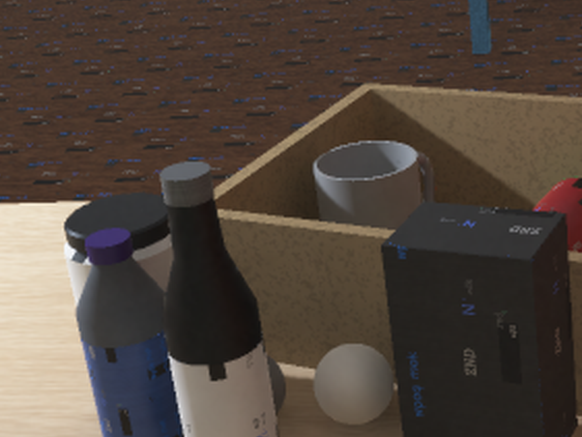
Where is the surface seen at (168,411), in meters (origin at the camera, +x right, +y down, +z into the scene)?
(-0.083, 0.132, 0.949)

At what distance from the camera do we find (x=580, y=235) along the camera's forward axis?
1081 mm

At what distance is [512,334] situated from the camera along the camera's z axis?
843 millimetres

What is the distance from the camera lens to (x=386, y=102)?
1266mm

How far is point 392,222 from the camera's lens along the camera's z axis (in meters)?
1.124

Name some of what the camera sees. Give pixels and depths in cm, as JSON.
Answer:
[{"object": "ball", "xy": [353, 384], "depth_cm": 94.2}, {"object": "box", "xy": [483, 336], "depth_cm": 85.4}, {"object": "bottle", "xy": [218, 359], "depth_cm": 84.2}]

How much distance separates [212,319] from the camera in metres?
0.834

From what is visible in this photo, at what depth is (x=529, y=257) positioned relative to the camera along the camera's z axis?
0.817 meters

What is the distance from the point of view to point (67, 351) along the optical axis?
1136mm

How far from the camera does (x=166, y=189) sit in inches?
32.25
